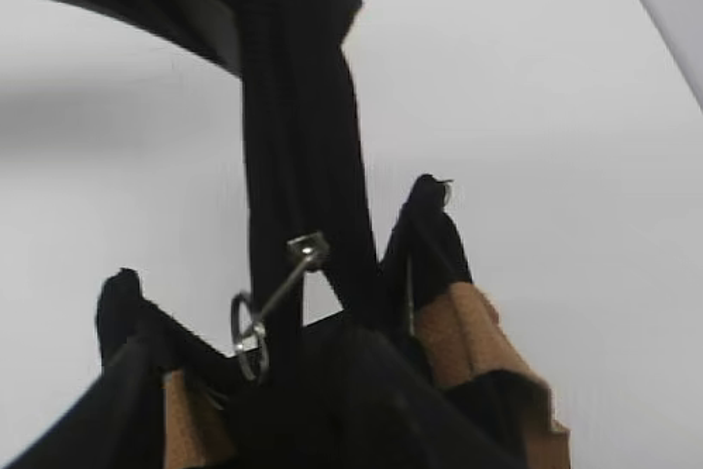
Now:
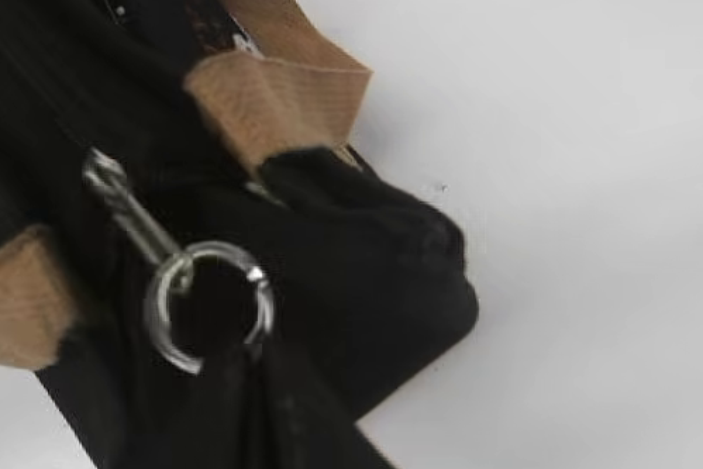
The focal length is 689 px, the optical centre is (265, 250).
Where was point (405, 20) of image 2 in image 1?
[632, 463]
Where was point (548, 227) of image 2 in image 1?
out of view
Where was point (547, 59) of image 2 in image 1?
out of view
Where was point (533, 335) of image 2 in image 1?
out of view
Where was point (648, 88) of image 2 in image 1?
out of view
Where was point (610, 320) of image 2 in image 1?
out of view
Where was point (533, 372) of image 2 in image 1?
out of view
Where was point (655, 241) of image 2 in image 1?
out of view
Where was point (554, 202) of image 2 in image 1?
out of view
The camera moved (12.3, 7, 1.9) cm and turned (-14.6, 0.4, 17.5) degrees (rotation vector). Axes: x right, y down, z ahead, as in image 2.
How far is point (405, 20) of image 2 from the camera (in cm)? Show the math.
In image 1: (632, 463)
Lens distortion: small
With the camera's turn undone = (632, 463) rotated by (14.6, -0.4, -17.5) degrees = (637, 169)
Parallax in x = 637 - 405 = 232 px
Pixels from centre = 637 - 265 = 372 px
Depth = (focal length * move right - pixels from centre * move ahead) / parallax = (689 * 12.3 - 372 * 1.9) / 232 = (8474.7 - 706.8) / 232 = 7767.9 / 232 = 33.5 cm
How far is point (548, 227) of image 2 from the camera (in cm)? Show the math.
In image 1: out of view, so can't triangulate
Depth by eye ~ 31.1 cm
